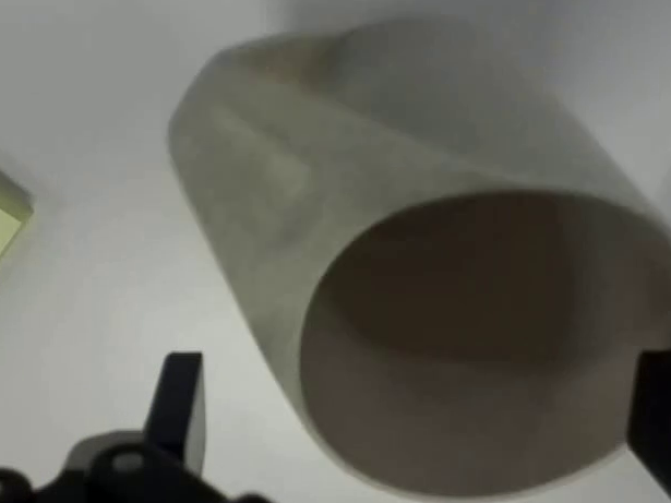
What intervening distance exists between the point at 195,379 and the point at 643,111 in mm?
167

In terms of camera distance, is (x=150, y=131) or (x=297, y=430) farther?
(x=297, y=430)

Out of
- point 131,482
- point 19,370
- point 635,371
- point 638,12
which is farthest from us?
point 19,370

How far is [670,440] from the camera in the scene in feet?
0.49

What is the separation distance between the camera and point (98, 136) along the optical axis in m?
0.25

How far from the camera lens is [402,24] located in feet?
0.76

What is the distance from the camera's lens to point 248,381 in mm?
288

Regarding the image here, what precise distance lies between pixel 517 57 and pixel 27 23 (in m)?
0.14

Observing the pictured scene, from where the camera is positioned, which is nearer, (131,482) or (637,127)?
(131,482)

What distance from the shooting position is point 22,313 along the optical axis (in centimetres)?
27.9

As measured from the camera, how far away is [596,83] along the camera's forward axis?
24.1 cm

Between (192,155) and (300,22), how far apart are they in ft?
0.17

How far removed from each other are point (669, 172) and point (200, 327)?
0.522 ft

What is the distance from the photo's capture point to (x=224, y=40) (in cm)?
23.7

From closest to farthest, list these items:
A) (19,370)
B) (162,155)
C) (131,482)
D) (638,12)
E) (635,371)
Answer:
(131,482)
(635,371)
(638,12)
(162,155)
(19,370)

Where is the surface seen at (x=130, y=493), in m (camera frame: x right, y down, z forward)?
(-0.028, 0.033, 0.105)

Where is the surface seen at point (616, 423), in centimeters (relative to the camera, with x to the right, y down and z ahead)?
(5.8, 3.6, 17.0)

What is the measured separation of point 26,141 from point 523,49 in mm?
155

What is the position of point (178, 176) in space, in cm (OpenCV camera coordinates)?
(-4.8, -2.3, 24.3)

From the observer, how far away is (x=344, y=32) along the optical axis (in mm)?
235

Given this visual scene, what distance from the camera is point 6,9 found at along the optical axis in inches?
9.18

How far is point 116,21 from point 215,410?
0.467 feet

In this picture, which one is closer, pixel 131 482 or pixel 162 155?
pixel 131 482
